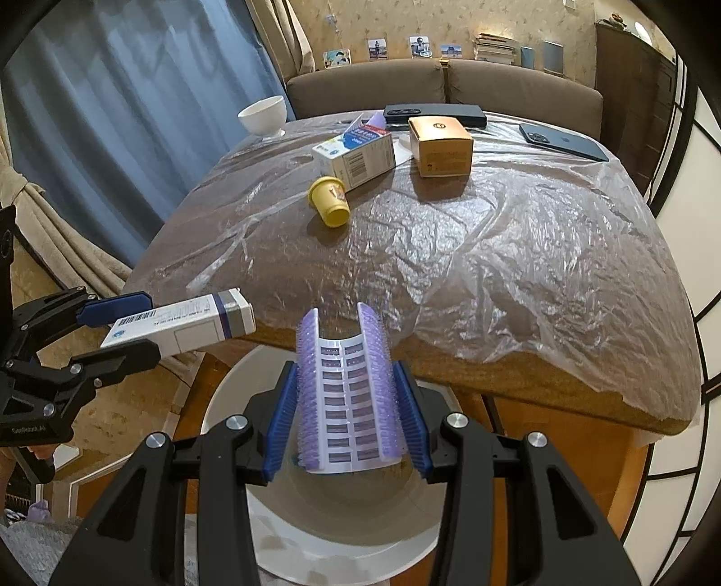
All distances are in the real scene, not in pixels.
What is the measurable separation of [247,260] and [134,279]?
0.699 feet

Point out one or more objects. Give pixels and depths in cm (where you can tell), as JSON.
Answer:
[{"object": "plastic-covered table", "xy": [496, 271], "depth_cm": 19.1}, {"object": "phone", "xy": [563, 142]}, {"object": "medicine box", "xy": [180, 327], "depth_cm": 11.6}, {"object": "gold box", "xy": [444, 144], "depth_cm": 23.2}, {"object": "white bowl", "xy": [264, 115], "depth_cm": 37.4}, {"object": "tipped yellow cup", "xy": [331, 203], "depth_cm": 23.9}]

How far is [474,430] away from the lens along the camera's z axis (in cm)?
6.8

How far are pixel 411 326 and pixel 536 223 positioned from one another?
0.531 feet

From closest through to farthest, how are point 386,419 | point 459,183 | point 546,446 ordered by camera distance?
point 546,446, point 386,419, point 459,183

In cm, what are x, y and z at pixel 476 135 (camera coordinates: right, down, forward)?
(17.5, -23.1, 30.2)

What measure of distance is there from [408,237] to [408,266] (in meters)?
0.03

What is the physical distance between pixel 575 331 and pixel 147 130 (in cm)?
123.5

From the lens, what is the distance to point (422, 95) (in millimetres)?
1202

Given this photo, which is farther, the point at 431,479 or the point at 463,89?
the point at 463,89

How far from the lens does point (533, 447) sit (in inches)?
2.28

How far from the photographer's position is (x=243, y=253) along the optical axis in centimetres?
27.4

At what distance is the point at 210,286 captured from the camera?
25.8cm

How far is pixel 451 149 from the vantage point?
236 millimetres

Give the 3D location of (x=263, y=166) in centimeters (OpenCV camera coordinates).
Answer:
(-13.0, -20.6, 36.9)

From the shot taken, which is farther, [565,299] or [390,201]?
[390,201]

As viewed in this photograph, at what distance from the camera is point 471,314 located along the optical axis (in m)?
0.18

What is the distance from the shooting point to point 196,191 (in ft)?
1.30
